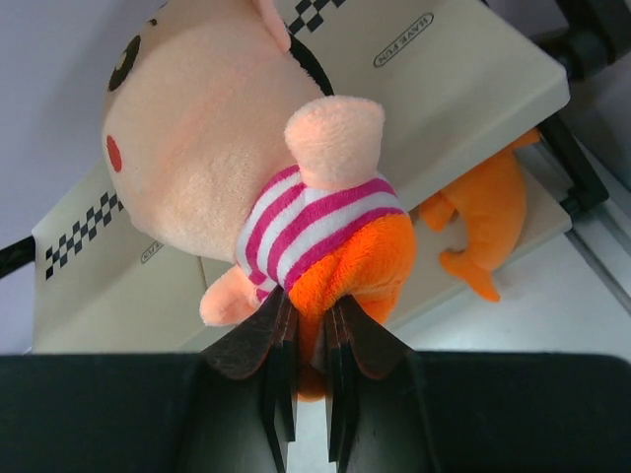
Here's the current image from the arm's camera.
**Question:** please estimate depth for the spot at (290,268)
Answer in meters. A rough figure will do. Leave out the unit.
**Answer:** 0.11

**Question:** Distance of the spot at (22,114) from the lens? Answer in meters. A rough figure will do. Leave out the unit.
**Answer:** 0.44

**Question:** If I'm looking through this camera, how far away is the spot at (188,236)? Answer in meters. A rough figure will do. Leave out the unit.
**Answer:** 0.14

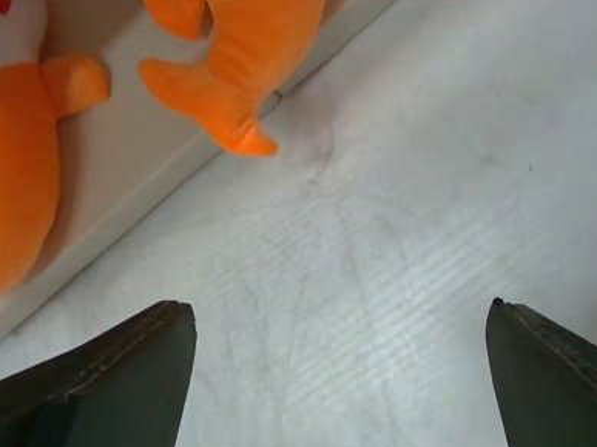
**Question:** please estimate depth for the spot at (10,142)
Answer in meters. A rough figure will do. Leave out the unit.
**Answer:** 0.30

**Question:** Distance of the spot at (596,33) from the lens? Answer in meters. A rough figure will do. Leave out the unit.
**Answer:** 0.24

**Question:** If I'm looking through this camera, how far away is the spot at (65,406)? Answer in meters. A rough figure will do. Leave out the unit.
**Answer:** 0.08

